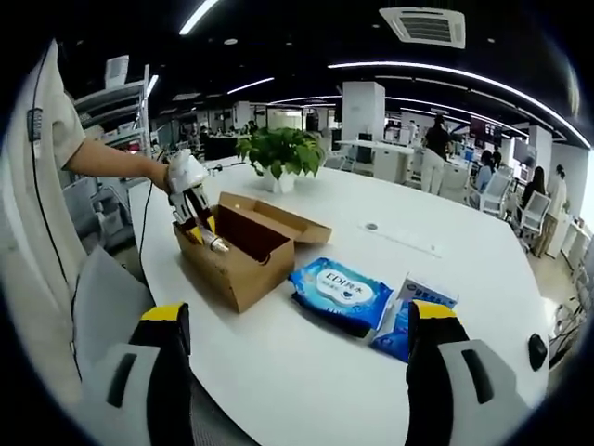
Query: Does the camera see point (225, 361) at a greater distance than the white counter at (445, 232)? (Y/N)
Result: N
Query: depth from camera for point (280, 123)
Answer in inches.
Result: 223.3 in
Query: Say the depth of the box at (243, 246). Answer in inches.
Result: 19.5 in
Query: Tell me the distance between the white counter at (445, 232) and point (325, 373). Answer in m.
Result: 0.608 m
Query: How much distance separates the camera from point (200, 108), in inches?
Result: 199.4 in
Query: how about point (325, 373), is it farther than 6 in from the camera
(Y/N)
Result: Y
